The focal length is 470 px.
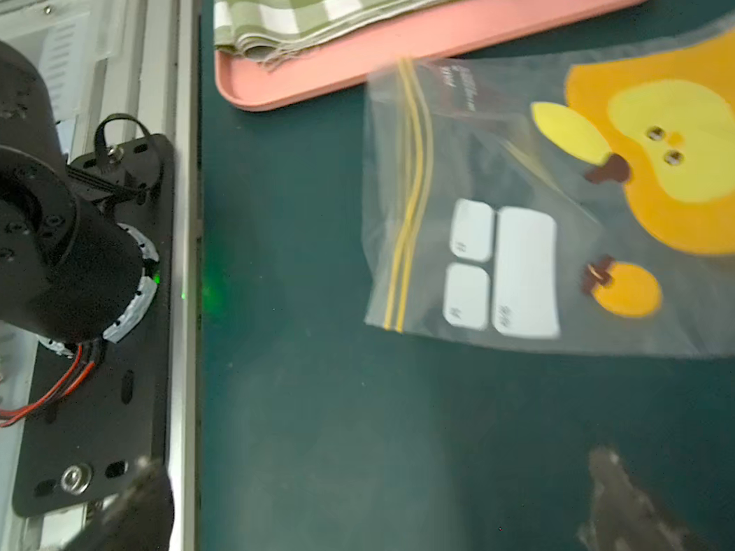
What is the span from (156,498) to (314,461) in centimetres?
12.9

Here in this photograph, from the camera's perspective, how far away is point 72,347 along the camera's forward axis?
249 mm

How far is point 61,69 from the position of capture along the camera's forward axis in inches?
14.78

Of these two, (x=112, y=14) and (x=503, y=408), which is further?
(x=112, y=14)

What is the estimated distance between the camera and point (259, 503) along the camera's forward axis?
224 mm

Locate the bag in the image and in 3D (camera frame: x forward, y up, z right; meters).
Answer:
(561, 222), at (0.239, 0.026, 0.100)

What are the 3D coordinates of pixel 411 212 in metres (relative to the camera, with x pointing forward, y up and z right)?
(0.257, 0.033, 0.025)

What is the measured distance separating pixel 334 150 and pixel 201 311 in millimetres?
118

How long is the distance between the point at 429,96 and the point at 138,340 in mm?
209

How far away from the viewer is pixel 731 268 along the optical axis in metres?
0.215

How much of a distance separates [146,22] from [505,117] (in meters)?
0.319

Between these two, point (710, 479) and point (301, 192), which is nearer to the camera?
point (710, 479)

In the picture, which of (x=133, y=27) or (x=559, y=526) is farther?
(x=133, y=27)

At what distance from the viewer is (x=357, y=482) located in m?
0.218

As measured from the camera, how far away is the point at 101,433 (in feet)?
0.782

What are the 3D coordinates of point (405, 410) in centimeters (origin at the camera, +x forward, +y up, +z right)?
(22.5, -5.7, 1.8)

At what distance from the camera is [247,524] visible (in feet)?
0.728

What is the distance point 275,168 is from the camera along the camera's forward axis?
0.295 meters
